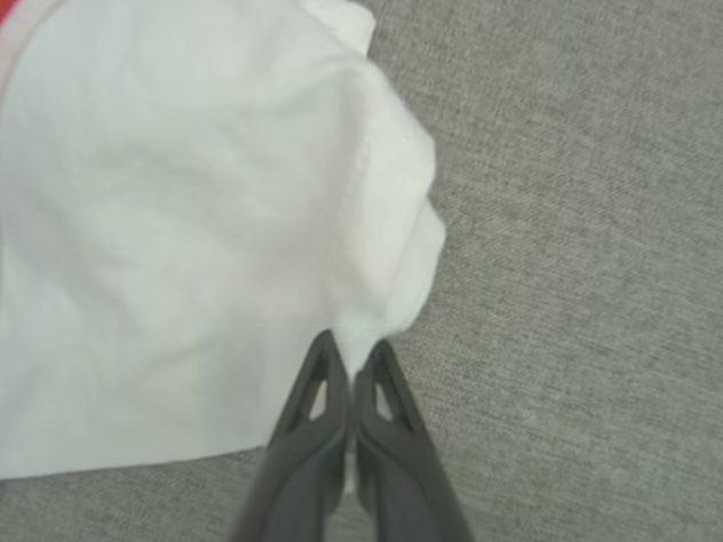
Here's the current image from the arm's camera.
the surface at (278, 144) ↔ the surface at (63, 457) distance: 0.084 metres
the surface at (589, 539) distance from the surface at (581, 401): 0.030 metres
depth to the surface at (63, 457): 0.120 metres
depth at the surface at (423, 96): 0.127 metres
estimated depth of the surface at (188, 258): 0.120 metres
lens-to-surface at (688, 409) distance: 0.126 metres
